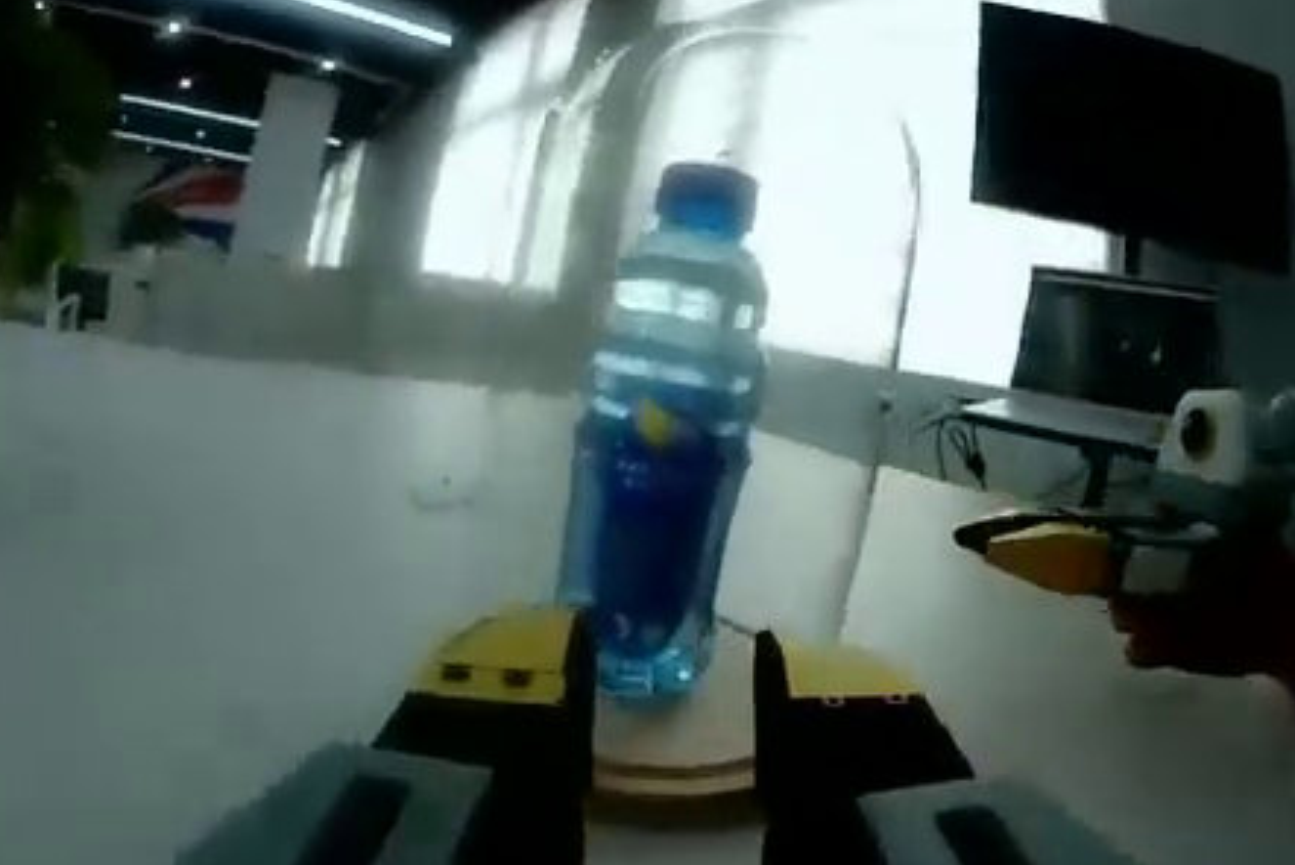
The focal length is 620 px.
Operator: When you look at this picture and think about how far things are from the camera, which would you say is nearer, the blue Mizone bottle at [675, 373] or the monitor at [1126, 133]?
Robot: blue Mizone bottle
